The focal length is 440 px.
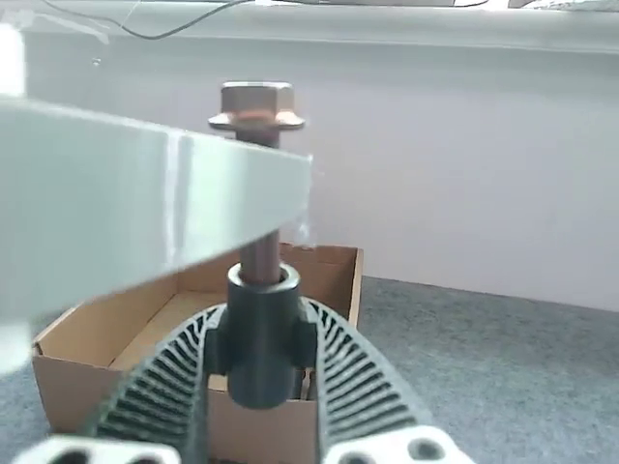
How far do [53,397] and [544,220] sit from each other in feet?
1.331

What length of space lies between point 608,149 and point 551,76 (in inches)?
3.04

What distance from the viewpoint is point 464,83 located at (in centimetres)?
37.9

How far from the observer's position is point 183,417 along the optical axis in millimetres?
81

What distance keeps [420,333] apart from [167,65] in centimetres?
34.9

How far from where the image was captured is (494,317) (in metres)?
0.401

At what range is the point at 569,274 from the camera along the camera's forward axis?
0.407m

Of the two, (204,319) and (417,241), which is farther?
(417,241)

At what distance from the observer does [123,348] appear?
349 millimetres

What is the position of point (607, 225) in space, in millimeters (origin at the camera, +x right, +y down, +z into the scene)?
(265, 0, 383)

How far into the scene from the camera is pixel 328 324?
11.0cm

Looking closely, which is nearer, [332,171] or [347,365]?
[347,365]

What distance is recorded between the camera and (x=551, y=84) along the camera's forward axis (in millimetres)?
363

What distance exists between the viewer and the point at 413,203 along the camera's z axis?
1.396 feet

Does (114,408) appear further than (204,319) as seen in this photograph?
No

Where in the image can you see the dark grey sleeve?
(259, 333)

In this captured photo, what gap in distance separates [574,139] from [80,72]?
1.577 feet

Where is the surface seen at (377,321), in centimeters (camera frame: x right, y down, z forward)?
(6.7, 8.7, 39.5)
